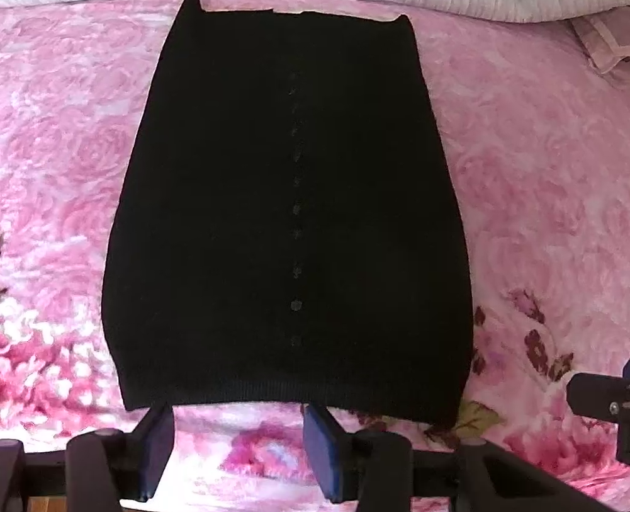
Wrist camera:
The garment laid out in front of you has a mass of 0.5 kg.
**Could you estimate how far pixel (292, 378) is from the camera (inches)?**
15.9 inches.

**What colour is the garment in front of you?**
The garment is black.

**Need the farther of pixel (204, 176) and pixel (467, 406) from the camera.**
Pixel (204, 176).

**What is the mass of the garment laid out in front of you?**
0.5 kg

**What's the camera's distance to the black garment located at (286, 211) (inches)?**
20.0 inches.

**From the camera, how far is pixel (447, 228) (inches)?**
20.6 inches.

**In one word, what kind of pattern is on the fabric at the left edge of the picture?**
Floral

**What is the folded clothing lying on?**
It is lying on a pink floral bedspread.

